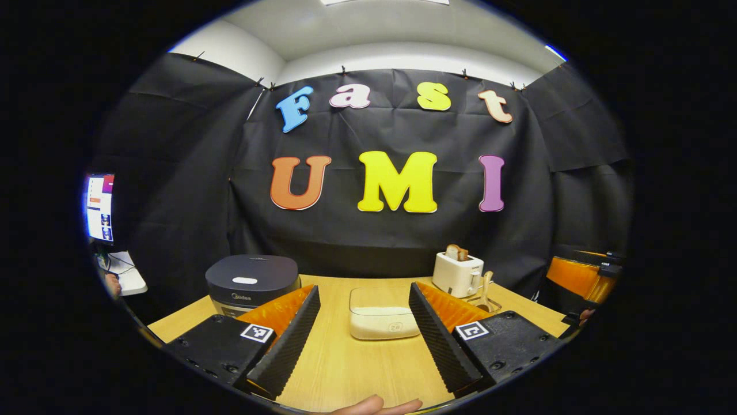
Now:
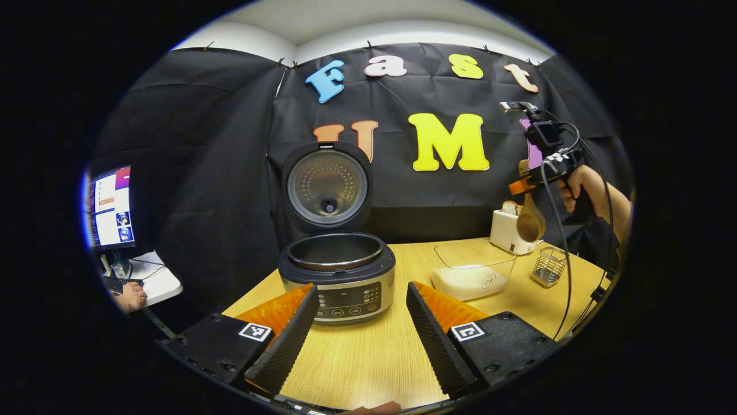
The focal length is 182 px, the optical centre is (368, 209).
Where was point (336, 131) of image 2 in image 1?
[292, 164]
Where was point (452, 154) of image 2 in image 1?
[398, 195]
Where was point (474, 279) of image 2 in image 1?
[377, 329]
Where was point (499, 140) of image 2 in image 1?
[452, 181]
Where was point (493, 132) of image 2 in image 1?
[446, 171]
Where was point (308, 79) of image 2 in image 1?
[278, 105]
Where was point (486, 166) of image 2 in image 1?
[433, 208]
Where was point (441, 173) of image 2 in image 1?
[386, 214]
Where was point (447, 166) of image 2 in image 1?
[391, 207]
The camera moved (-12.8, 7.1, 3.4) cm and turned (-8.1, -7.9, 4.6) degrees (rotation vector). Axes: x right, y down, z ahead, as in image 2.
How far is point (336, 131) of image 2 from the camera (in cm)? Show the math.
In image 1: (292, 164)
Lens distortion: too large to triangulate
Depth by eye ≈ 74.5 cm
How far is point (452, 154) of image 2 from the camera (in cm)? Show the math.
In image 1: (398, 195)
Lens distortion: too large to triangulate
Depth by eye ≈ 63.4 cm
